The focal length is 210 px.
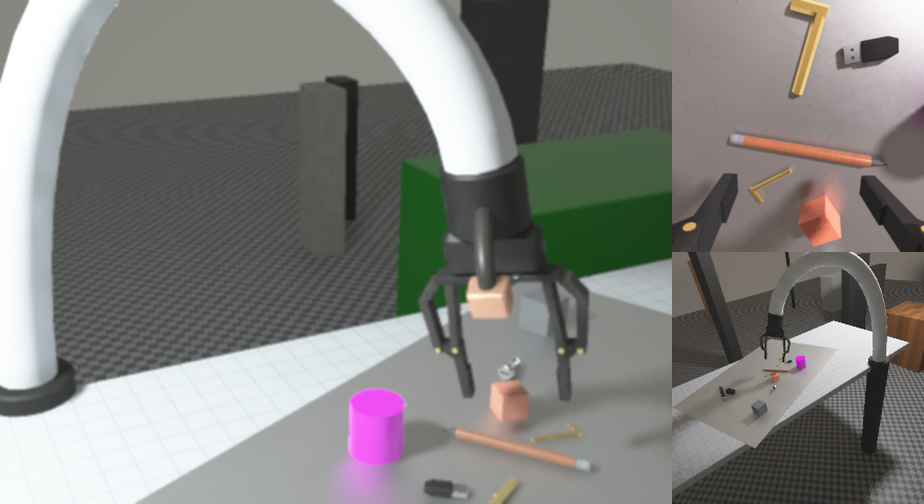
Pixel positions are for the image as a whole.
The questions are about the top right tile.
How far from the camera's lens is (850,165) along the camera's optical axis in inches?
7.35

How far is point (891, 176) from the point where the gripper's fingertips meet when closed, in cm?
9.5

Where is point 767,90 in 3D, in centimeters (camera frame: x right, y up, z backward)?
(-2.5, 2.9, -17.4)

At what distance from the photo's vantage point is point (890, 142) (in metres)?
0.175

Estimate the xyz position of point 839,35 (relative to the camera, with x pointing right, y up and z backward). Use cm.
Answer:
(2.9, 6.4, -15.4)

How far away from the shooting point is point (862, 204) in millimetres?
198

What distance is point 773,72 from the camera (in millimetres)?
168

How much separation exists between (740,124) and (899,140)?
0.432ft

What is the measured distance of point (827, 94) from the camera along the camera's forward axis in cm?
16.9

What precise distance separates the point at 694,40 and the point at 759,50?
0.055 meters

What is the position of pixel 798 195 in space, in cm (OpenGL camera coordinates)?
(0.0, -6.6, -20.5)

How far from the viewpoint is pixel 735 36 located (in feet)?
0.533

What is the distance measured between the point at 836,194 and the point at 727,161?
0.107 meters

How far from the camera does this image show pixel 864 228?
0.207 metres

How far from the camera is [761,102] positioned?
0.178 metres

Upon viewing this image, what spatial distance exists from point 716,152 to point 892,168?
0.156 metres

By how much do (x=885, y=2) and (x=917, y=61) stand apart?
0.148ft

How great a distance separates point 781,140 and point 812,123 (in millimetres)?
31

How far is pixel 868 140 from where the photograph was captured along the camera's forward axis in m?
0.177
